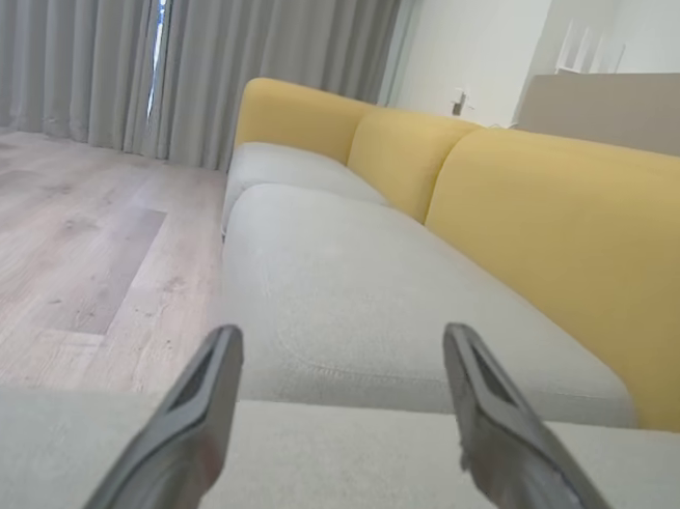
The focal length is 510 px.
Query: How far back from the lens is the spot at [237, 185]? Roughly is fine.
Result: 175 cm
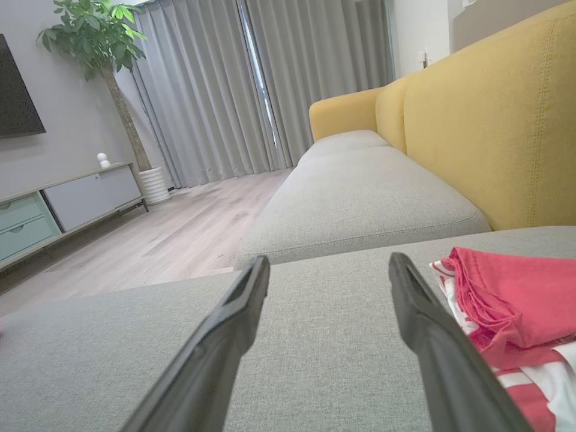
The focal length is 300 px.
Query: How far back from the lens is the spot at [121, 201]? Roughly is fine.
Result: 279 cm
